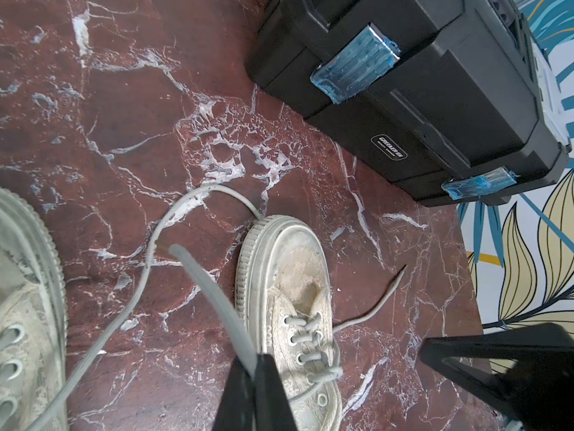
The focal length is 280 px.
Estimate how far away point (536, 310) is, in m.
0.52
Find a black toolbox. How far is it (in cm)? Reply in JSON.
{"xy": [447, 119], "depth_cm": 30.8}
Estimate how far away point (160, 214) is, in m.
0.25
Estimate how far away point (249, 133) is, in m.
0.32
